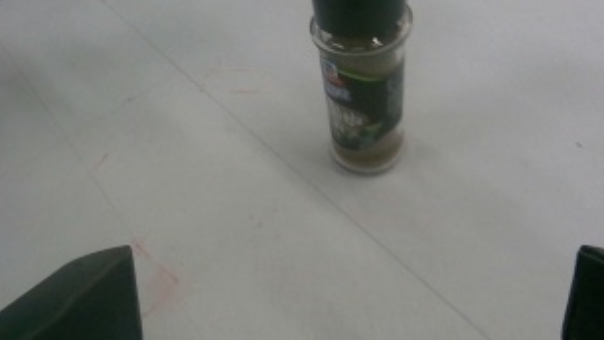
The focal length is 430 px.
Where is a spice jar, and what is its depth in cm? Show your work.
Position in the image: (360, 91)
Edge pixels: (324, 85), (403, 85)
Apparent span = 403 − 324 = 79 px
True span ≈ 3.6 cm
Depth = focal length × true span / apparent span = 430 × 3.6 / 79 = 19.6 cm
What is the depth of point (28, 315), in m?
0.06
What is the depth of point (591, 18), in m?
0.28
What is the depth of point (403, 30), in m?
0.17
